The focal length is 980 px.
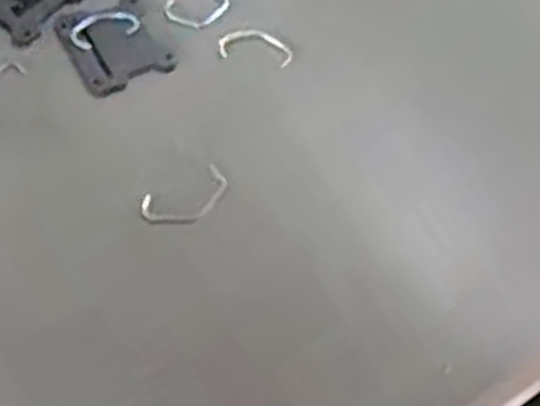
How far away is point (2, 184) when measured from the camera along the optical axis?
0.42 metres

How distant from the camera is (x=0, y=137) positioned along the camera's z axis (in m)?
0.44

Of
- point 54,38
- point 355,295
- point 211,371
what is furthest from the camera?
point 54,38

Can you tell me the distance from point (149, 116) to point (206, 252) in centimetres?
8.2

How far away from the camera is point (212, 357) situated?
1.210ft

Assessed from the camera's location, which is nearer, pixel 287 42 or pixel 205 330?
pixel 205 330

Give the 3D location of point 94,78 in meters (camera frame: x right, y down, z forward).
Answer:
(-0.083, -0.058, 0.461)

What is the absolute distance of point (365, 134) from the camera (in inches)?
18.54

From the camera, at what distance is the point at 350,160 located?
45.9 centimetres

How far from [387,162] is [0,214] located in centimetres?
17.9

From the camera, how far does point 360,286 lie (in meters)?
0.42

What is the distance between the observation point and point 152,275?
38.0 cm

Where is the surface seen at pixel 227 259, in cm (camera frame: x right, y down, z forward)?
(-1.8, 2.3, 40.5)

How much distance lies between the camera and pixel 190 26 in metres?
0.48

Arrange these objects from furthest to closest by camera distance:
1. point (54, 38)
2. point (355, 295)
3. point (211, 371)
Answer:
1. point (54, 38)
2. point (355, 295)
3. point (211, 371)

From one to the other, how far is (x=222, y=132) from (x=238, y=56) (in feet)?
0.15

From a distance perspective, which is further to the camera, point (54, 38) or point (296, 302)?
point (54, 38)

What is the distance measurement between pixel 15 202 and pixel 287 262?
0.391 ft

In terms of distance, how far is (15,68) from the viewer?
18.11 inches

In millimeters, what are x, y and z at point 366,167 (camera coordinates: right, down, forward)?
(45, -17, 460)

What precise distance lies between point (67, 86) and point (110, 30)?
3.9 cm

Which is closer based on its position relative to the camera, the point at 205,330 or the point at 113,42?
the point at 205,330

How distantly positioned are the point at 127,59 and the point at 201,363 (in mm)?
169
